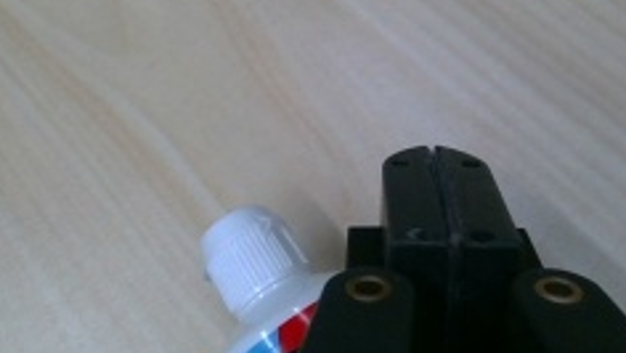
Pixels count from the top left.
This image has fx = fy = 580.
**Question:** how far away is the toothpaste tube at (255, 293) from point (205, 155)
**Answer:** 2.5 in.

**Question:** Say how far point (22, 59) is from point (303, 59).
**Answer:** 3.4 in.

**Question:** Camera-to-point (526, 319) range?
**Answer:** 2.6 in.

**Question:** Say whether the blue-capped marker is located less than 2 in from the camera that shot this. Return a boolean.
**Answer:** I can't see the blue-capped marker here.

